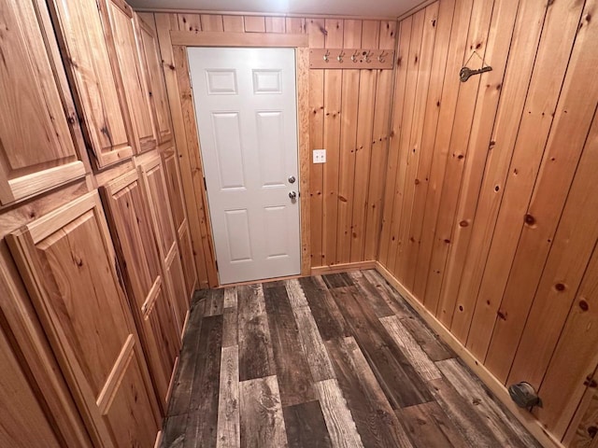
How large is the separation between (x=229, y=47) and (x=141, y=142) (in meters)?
1.10

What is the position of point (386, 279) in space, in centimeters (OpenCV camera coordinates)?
(87, 56, 279)

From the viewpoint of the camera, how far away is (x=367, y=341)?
2029 mm

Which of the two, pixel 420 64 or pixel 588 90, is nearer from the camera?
pixel 588 90

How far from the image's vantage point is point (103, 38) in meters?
1.15

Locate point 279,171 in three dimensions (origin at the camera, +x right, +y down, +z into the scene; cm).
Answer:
(-17, -47, 248)

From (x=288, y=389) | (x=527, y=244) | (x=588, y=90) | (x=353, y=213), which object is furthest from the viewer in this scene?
(x=353, y=213)

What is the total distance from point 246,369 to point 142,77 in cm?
190

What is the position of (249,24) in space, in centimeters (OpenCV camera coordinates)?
(-36, -147, 205)

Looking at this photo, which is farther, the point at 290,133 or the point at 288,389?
the point at 290,133

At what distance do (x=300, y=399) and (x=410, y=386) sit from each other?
0.67m

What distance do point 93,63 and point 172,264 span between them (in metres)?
1.26

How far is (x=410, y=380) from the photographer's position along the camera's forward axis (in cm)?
172

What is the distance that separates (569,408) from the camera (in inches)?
48.3

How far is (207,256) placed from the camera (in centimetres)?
260

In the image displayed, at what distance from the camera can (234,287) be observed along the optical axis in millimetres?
2719

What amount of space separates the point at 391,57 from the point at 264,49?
1.05 meters

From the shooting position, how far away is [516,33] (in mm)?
1321

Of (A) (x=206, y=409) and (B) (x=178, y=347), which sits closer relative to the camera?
(A) (x=206, y=409)

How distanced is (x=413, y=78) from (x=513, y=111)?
0.96m

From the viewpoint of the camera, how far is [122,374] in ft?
3.55

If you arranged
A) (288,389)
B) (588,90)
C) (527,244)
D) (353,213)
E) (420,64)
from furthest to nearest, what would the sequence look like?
(353,213) > (420,64) > (288,389) > (527,244) > (588,90)

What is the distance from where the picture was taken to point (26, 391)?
660 mm
